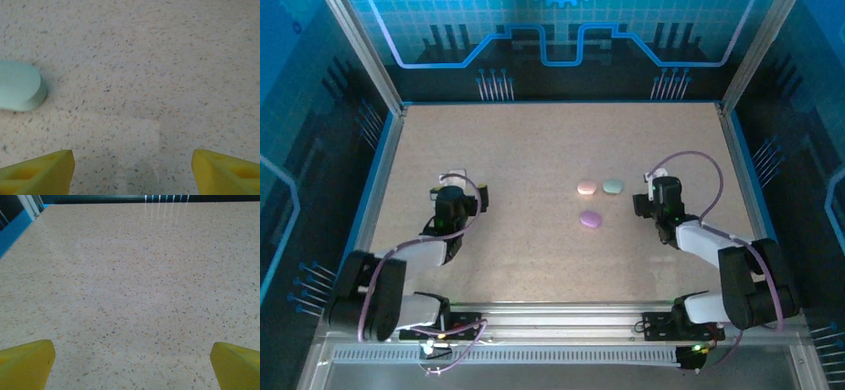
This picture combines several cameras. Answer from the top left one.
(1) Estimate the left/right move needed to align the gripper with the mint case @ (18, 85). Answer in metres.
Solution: 0.093 metres left
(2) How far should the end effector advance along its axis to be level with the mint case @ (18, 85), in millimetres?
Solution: 51 millimetres
